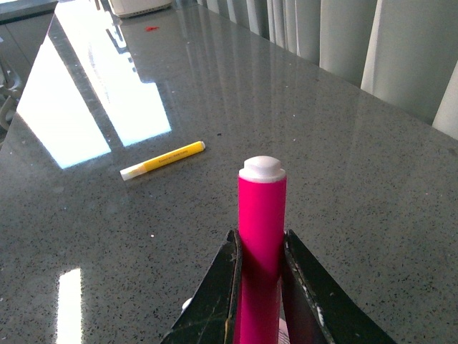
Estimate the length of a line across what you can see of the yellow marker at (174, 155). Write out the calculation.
Real span: about 13.3 cm
Edge pixels: (122, 176), (204, 144)
Span in pixels = sqrt((204 - 122)^2 + (176 - 144)^2) = 88 px
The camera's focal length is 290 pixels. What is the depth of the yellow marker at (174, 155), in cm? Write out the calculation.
Distance from the camera = focal length * real span / span in pixels = 290 * 13.3 / 88 = 43.8 cm
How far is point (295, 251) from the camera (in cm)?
8.4
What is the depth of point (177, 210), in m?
0.37
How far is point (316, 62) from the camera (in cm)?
66.0
